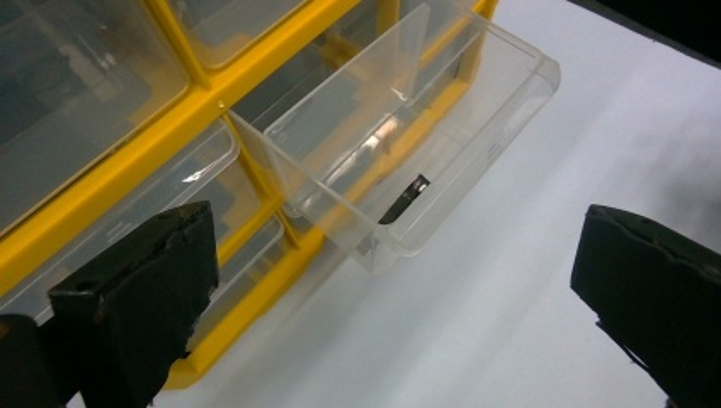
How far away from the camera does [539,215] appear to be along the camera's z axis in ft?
1.136

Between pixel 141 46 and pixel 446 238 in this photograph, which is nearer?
pixel 141 46

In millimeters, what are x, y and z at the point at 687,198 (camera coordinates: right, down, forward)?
(312, -6, 350)

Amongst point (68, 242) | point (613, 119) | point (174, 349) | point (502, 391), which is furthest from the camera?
point (613, 119)

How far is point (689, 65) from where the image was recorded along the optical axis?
41.6cm

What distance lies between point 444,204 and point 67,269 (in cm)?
14.0

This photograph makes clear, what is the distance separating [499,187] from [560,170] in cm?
6.7

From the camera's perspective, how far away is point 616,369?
29.1 centimetres

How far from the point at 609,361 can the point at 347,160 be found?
0.263 m

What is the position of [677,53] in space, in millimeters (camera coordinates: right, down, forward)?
(366, -174, 424)

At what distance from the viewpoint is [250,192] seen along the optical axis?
0.211 meters

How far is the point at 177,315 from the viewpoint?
0.234 ft

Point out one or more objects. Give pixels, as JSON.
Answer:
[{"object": "pulled-out clear drawer", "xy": [400, 145]}]

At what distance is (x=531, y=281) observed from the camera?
12.64 inches

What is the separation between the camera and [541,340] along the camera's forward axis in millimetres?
301

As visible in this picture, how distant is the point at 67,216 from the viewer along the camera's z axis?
124 millimetres

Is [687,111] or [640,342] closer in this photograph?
[640,342]

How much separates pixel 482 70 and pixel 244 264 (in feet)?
0.595
